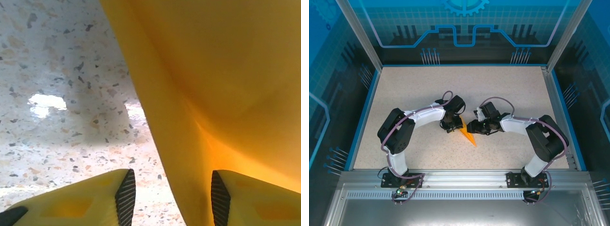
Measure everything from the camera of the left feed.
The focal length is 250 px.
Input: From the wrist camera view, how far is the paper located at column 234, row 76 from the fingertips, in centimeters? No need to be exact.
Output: roughly 5cm
